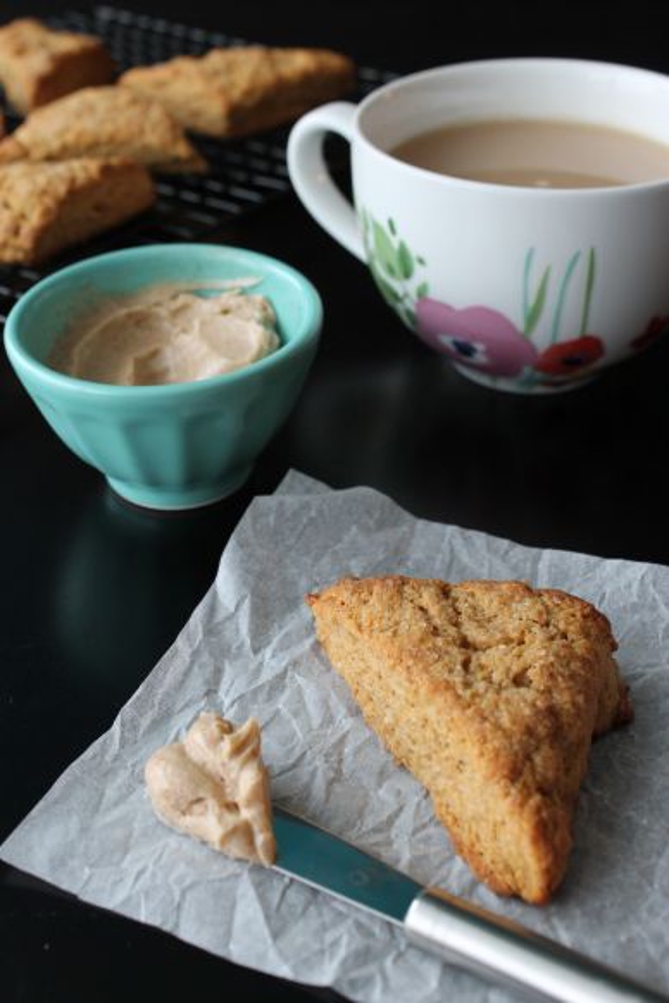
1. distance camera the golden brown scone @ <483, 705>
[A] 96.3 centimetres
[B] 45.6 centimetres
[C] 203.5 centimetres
[B]
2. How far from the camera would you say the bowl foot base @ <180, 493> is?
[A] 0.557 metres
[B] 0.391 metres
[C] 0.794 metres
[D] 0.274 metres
[A]
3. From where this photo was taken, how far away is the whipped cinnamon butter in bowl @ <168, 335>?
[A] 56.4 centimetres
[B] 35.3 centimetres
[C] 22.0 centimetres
[A]
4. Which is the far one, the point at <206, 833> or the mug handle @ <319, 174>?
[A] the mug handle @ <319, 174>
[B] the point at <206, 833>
[A]
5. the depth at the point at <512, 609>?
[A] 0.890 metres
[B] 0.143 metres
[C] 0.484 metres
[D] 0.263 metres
[C]
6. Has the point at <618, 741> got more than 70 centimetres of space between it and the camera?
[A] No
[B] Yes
[A]
